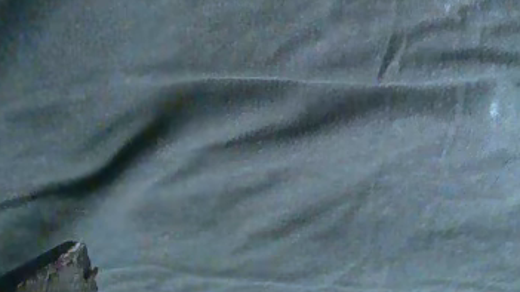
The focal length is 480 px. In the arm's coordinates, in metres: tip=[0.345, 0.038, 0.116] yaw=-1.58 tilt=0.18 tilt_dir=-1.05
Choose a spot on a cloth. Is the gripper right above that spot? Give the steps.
Cloth: at (326, 111)
Where the gripper would land: (273, 80)
Gap right in the image ~ 0.023 m
Gap up in the image ~ -0.016 m
Image right, in the arm's axes = (cos(yaw), sin(yaw)) = (cos(-1.58), sin(-1.58)) = (-0.009, -1.000)
Image up, in the arm's axes = (-sin(yaw), cos(yaw)) = (1.000, -0.009)
Move = gap right * image right + gap up * image up = 0.023 * (-0.009, -1.000) + (-0.016) * (1.000, -0.009) = (-0.016, -0.023) m
Target = tip + move = (0.345, 0.038) + (-0.016, -0.023) = (0.329, 0.015) m
Length of the move = sqrt((-0.016)**2 + (-0.023)**2) = 0.028 m
Lined up (within 0.02 m)? 0.028 >= 0.02, so no
